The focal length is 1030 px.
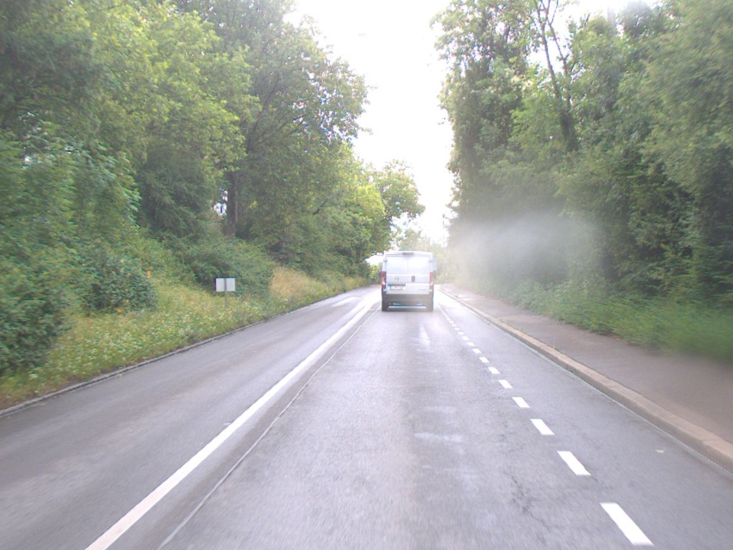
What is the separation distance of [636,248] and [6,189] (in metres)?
13.8

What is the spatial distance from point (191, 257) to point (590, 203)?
657 inches

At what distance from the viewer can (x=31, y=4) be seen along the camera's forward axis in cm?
1720

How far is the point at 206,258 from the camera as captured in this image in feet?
122

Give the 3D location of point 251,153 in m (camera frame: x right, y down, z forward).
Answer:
(-5.69, -5.76, 51.73)

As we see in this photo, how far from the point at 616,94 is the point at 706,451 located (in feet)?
40.5

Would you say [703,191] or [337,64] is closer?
[703,191]

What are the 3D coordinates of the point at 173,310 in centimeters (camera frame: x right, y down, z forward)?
(-477, 83, 2592)

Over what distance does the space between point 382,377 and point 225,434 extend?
5.16 metres

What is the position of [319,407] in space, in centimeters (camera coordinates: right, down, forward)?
(-52, 142, 1169)

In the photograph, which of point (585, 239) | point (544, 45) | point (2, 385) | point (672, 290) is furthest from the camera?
point (544, 45)

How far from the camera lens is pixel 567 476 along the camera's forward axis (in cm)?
773

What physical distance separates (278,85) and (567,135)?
67.9 feet

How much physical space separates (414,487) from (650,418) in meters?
4.30

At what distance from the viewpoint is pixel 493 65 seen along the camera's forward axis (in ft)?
145

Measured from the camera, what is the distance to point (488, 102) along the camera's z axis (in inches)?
1750

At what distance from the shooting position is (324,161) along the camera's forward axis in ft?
188

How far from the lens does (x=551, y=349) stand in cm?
1875

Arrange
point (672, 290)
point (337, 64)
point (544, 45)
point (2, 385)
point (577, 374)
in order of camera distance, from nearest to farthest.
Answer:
point (2, 385), point (577, 374), point (672, 290), point (544, 45), point (337, 64)

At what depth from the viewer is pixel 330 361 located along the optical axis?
59.1ft

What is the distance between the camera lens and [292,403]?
11.9 m

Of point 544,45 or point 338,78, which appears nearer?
point 544,45
